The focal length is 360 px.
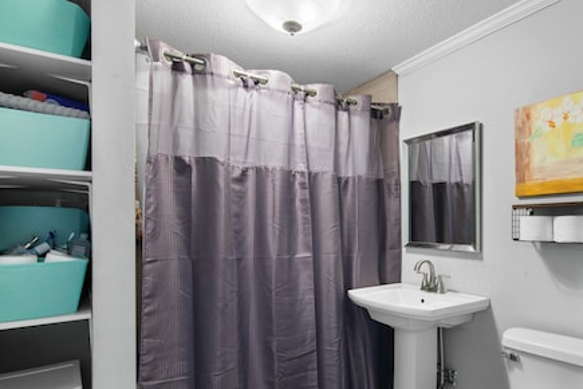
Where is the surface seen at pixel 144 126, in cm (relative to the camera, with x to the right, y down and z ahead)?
(-67, -30, 176)

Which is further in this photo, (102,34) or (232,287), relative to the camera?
(232,287)

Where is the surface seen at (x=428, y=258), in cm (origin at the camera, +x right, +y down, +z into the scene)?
(86, 40, 212)

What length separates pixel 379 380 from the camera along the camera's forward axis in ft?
7.04

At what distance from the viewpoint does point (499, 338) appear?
65.6 inches

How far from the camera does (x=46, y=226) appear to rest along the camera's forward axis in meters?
1.69

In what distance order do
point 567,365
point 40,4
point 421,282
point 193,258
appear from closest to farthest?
point 567,365 → point 40,4 → point 193,258 → point 421,282

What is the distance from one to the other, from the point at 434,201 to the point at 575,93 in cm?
88

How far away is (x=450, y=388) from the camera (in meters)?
1.87

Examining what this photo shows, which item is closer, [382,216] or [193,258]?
[193,258]

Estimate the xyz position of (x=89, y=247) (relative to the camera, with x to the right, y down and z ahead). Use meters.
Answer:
(-0.82, 0.22, 1.54)

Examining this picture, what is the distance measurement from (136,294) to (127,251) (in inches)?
10.3

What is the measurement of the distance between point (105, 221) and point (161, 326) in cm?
54

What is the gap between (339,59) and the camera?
2.31 m

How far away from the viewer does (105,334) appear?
139cm

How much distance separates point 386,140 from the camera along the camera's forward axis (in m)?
2.38

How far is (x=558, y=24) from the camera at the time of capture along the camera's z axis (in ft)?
5.07

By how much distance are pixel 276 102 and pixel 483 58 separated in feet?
3.71

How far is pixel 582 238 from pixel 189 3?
2.01m

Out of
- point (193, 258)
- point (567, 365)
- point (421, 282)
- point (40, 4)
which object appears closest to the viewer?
point (567, 365)

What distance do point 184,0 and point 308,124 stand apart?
0.84 meters

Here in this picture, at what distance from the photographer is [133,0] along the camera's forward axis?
154 cm

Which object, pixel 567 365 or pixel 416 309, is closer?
pixel 567 365
